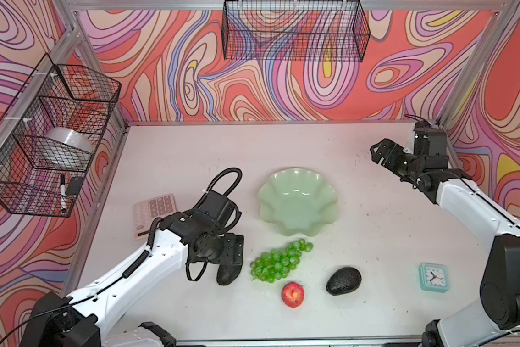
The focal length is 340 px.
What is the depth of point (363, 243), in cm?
94.1
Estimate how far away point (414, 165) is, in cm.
76.3
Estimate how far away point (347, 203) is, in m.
1.028
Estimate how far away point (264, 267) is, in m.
0.857
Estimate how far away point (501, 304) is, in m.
0.469
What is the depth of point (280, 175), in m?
1.022
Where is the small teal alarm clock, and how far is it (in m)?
(434, 277), 0.858 m
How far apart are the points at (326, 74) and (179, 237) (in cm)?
79.1
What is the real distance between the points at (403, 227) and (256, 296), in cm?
47.4
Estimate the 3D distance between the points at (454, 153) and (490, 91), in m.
0.257
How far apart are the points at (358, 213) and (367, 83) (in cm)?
45.9
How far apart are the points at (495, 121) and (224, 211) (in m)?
0.864
